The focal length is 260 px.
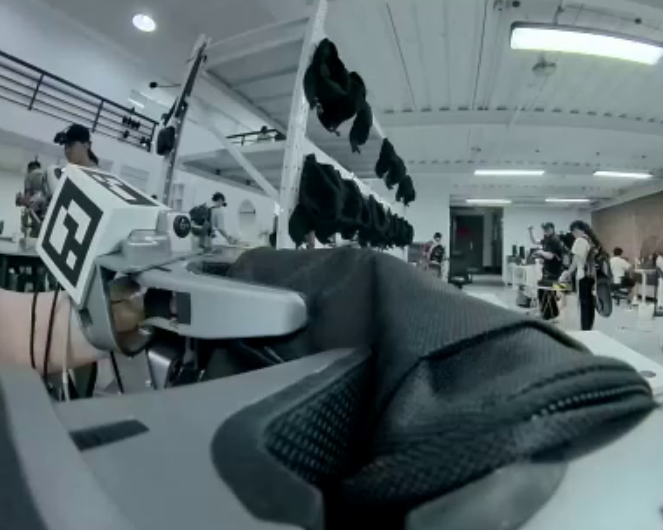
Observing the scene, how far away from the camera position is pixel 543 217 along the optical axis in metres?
4.379

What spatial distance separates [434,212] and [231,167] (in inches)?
201.24

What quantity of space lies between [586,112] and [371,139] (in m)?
2.952

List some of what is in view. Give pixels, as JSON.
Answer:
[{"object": "backpack", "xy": [457, 380]}]

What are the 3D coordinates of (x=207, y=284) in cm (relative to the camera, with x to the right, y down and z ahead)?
(-6.6, 1.1, 14.2)

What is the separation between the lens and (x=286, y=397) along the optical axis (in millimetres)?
83

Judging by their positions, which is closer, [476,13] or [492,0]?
[492,0]

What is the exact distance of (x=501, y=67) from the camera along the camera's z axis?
1661 mm

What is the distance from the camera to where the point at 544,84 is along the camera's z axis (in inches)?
66.58

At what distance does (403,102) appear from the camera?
2690mm

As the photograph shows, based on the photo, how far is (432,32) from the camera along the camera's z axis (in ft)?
4.908

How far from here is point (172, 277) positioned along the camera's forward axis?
145mm

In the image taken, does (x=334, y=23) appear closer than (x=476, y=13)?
No

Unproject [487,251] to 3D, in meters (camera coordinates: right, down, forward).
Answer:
(3.545, -0.233, 5.370)

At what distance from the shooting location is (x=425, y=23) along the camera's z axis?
1424 millimetres

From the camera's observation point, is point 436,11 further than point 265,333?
Yes

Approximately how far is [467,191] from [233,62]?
5168 mm

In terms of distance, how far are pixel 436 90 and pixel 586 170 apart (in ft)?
11.849
